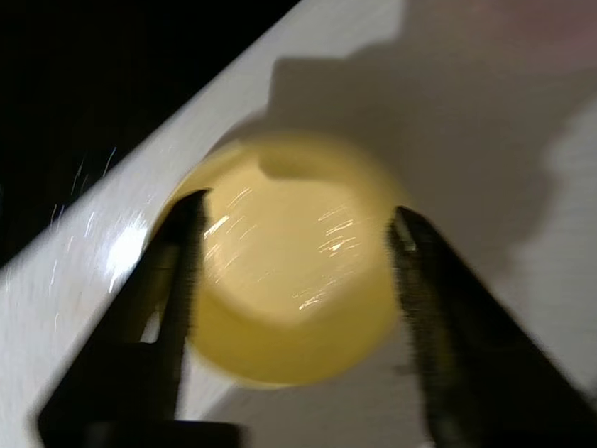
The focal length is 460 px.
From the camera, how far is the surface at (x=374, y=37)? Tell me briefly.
I'd estimate 24.9 cm.
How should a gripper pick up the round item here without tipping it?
Grip it gently by the rim and keep it level while lifting.
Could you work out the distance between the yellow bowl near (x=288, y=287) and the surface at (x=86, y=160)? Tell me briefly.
Best guess: 13.1 cm.
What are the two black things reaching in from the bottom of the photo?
They are the fingers of the gripper.
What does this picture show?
A blurry close-up shows a round yellow dish on a pale surface between two dark gripper fingers, with a pinkish shape in the top right corner.
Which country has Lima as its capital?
Lima is the capital of Peru.
